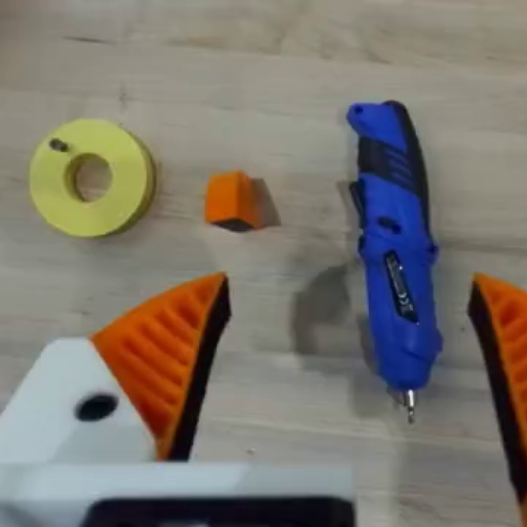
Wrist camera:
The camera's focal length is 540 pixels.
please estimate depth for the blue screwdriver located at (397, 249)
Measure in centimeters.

37.1

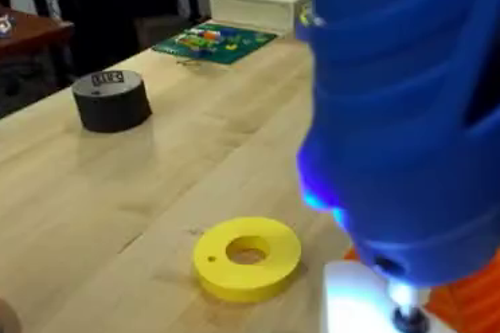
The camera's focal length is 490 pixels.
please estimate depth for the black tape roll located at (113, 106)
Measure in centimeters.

59.3

